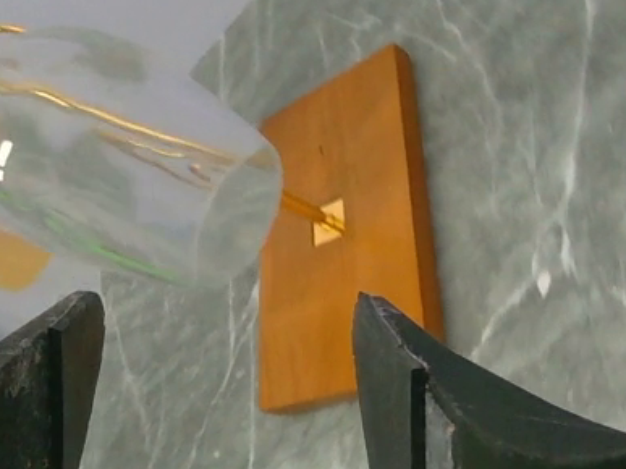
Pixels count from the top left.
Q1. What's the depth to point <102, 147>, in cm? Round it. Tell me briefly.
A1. Relative to the camera, point <102, 147> sits at a depth of 20 cm.

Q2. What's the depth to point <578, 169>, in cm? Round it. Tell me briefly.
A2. Relative to the camera, point <578, 169> sits at a depth of 35 cm.

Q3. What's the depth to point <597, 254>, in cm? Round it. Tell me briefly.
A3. Relative to the camera, point <597, 254> sits at a depth of 33 cm.

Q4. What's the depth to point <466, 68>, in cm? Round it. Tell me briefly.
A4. Relative to the camera, point <466, 68> sits at a depth of 42 cm.

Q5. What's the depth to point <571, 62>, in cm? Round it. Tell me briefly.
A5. Relative to the camera, point <571, 62> sits at a depth of 38 cm.

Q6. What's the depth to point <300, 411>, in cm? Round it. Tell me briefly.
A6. Relative to the camera, point <300, 411> sits at a depth of 42 cm.

